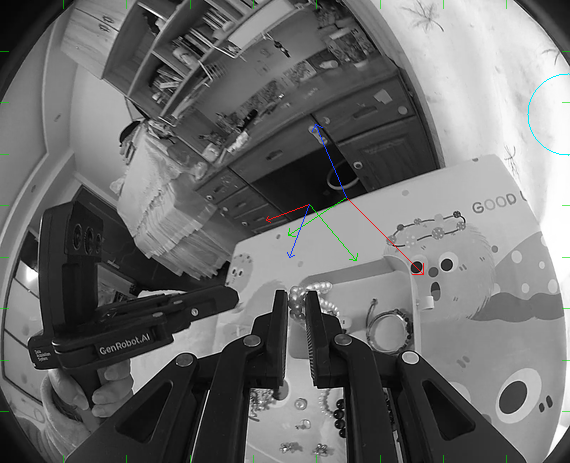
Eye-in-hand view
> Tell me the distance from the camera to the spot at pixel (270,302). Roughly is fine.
approximately 443 mm
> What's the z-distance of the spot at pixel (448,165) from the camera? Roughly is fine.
approximately 389 mm
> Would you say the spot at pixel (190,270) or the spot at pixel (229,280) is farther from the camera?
the spot at pixel (190,270)
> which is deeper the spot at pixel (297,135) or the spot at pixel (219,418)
the spot at pixel (297,135)
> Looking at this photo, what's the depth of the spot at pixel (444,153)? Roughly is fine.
approximately 368 mm
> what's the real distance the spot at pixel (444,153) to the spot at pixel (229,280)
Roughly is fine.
approximately 632 mm
